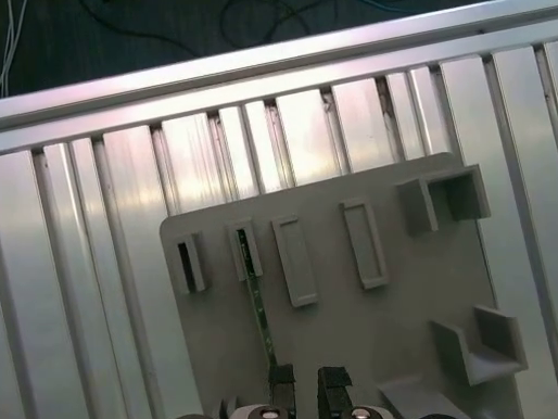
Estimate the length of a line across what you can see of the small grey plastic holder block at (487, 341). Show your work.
Real span ≈ 5.1 cm
Edge pixels: (439, 356), (519, 333)
Span in the image = √((519 − 439)² + (356 − 333)²) = 83 px
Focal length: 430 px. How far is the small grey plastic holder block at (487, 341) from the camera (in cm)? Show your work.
Distance = focal length × real span ÷ span in the image = 430 × 5.1 ÷ 83 = 26.4 cm
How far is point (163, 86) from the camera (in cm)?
29.2
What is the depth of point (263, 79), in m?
0.296
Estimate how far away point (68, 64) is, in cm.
109.7
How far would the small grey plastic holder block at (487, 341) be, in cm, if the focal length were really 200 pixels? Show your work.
Distance = focal length × real span ÷ span in the image = 200 × 5.1 ÷ 83 = 12.3 cm
